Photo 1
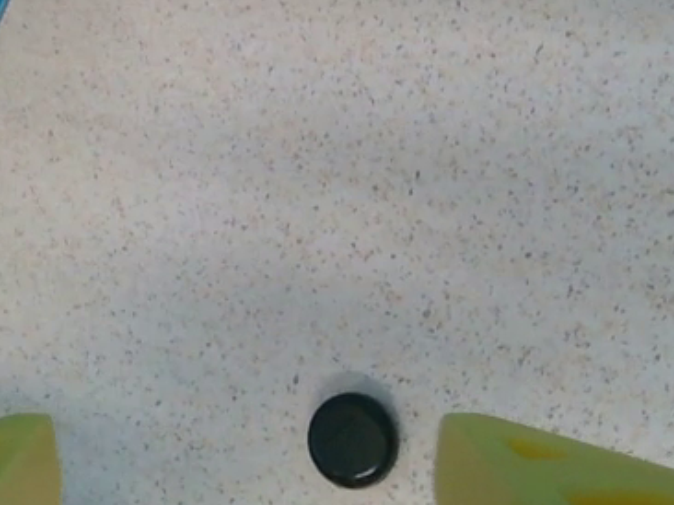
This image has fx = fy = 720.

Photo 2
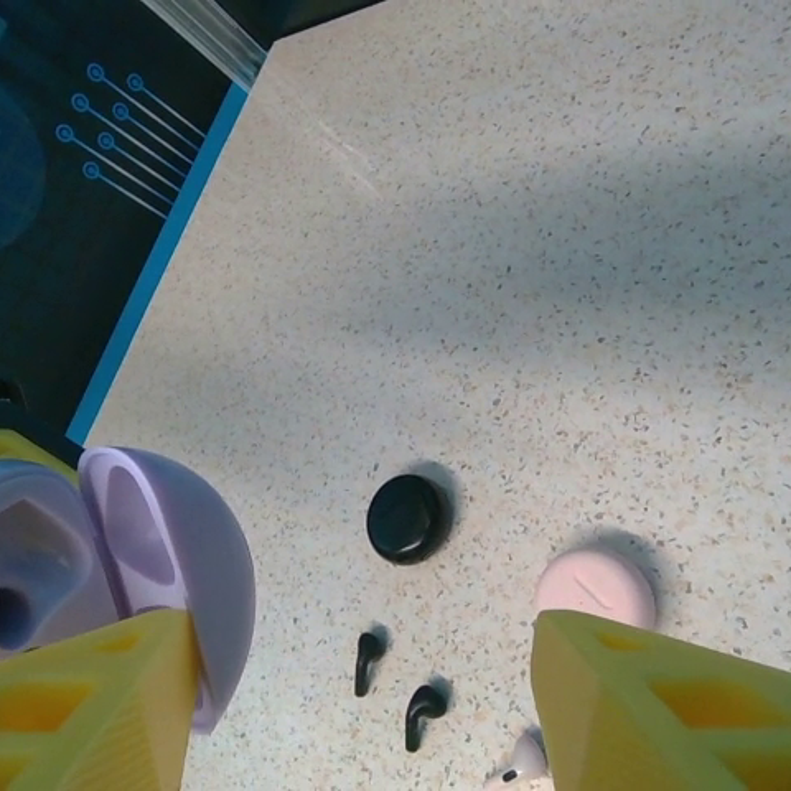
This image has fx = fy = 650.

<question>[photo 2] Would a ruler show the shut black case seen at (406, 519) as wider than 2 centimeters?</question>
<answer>yes</answer>
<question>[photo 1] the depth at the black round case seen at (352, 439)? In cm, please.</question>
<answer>Maybe 37.8 centimeters.</answer>
